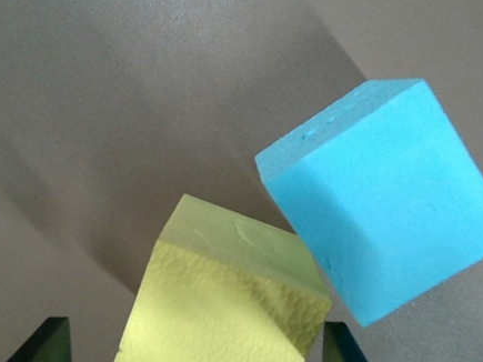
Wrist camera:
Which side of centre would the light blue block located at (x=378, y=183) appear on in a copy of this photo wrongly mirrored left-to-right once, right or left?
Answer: Left
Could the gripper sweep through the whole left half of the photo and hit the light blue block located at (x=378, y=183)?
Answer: No
